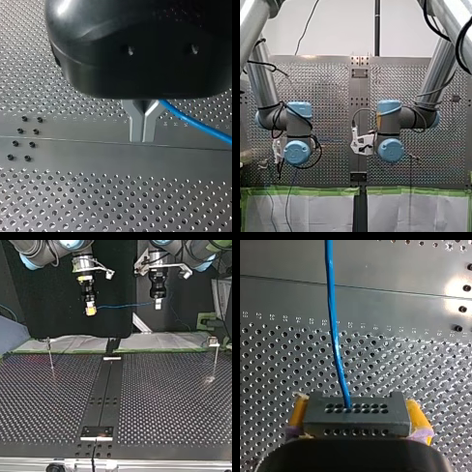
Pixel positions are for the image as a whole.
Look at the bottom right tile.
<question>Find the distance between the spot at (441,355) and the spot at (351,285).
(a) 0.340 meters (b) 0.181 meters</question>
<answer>b</answer>
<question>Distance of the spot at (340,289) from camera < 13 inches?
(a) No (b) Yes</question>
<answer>a</answer>
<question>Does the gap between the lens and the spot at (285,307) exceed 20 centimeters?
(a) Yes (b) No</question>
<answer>a</answer>
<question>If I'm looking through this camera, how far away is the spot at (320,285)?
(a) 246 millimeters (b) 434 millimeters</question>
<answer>b</answer>
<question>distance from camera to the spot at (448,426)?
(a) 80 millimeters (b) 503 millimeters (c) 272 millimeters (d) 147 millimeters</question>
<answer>b</answer>
